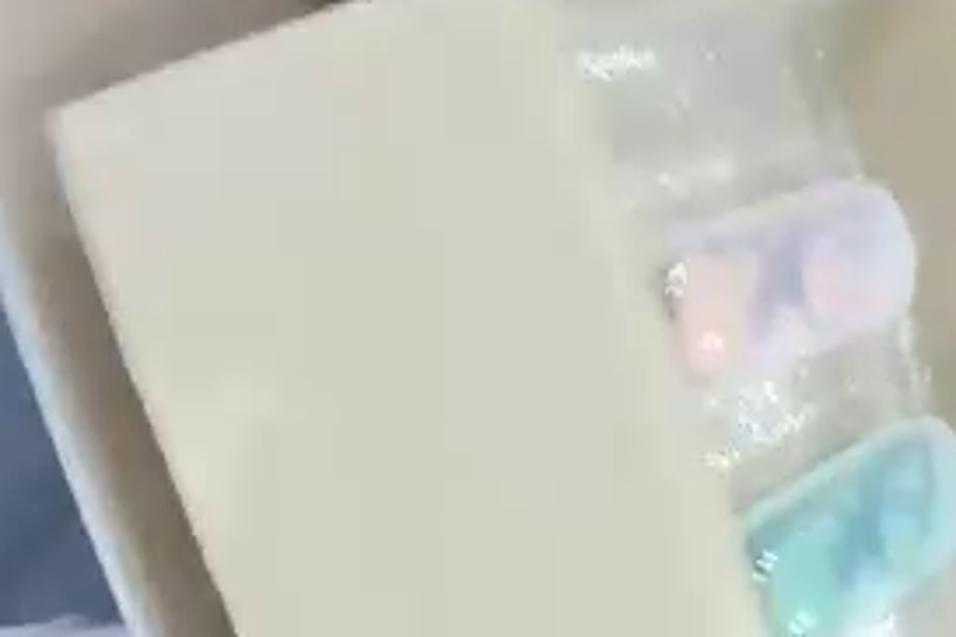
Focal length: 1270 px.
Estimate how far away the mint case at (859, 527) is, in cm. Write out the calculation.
Physical size ≈ 6.5 cm
Edge pixels: (820, 467), (906, 599)
Size in the image = √((906 − 820)² + (599 − 467)²) = 158 px
Depth = focal length × physical size ÷ size in the image = 1270 × 6.5 ÷ 158 = 52.2 cm
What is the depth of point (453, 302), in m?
0.295
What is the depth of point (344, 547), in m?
0.291
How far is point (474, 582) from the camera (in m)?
0.304
